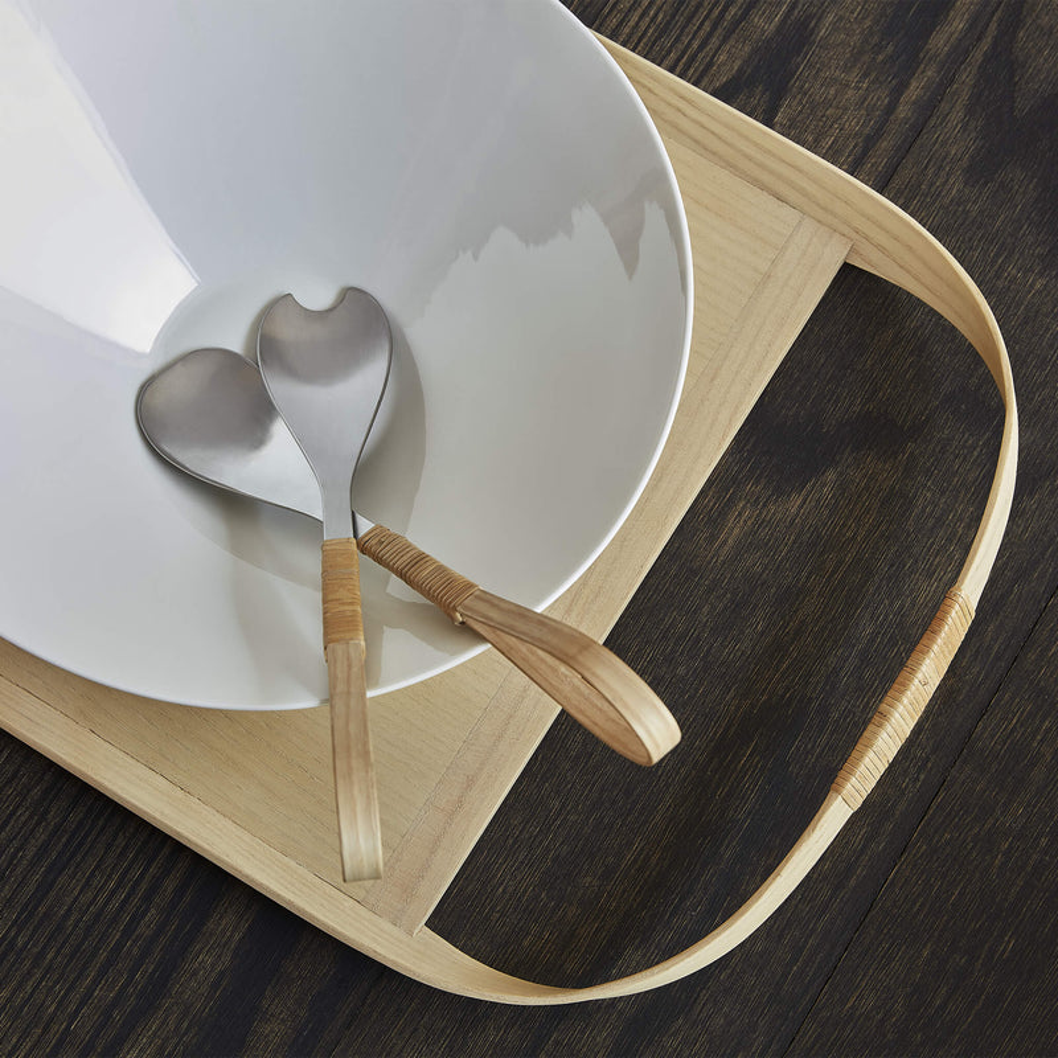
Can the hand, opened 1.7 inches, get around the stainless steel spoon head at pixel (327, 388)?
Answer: no
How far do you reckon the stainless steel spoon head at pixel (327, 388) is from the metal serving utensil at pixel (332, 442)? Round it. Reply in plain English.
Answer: My estimate is 1 inch.
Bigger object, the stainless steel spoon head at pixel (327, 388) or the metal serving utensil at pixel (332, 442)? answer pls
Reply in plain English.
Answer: I think the metal serving utensil.
